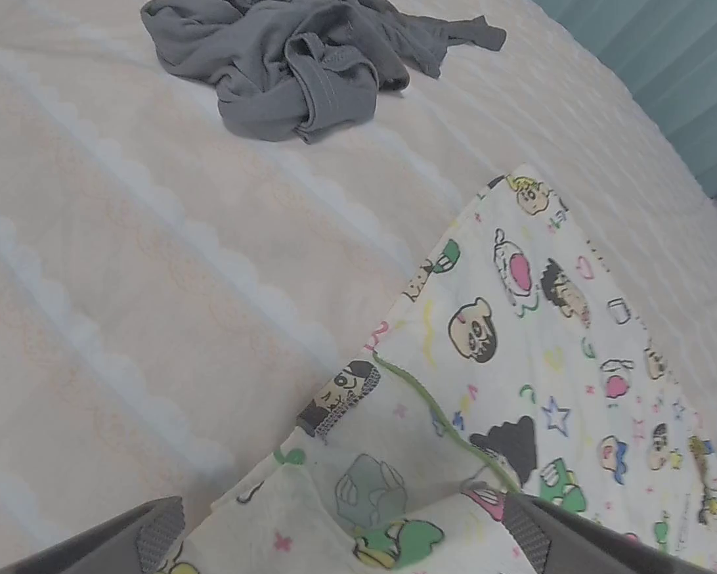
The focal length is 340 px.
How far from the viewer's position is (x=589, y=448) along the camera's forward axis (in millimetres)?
201

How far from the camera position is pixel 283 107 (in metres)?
0.19

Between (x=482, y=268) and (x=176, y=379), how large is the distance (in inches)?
7.72

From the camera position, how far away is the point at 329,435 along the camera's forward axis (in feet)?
0.49

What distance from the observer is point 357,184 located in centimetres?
21.9

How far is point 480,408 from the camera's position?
181 millimetres

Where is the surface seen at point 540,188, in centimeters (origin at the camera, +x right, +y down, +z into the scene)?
(16.5, -9.3, 28.8)

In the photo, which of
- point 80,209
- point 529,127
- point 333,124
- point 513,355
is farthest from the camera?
point 529,127

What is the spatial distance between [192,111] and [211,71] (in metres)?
0.03

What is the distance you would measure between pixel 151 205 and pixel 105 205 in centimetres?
2.7

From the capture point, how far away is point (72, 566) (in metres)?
0.04

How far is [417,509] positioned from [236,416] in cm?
10.3

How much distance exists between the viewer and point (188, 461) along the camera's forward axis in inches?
4.91

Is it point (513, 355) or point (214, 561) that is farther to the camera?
point (513, 355)

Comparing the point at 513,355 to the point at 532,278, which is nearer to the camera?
the point at 513,355

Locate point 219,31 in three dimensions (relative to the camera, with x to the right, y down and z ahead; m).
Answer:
(-0.085, -0.166, 0.182)

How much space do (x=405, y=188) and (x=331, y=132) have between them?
6.5cm

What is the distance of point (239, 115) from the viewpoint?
0.19 metres

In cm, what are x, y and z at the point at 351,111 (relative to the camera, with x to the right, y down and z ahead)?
(-0.4, -12.1, 22.4)

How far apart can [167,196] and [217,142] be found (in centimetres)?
5.1

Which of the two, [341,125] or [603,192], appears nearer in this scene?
[341,125]

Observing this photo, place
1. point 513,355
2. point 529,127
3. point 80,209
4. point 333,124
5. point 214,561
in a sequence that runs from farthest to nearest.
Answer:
point 529,127 > point 333,124 > point 513,355 > point 80,209 > point 214,561

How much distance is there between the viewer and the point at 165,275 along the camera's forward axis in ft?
0.51
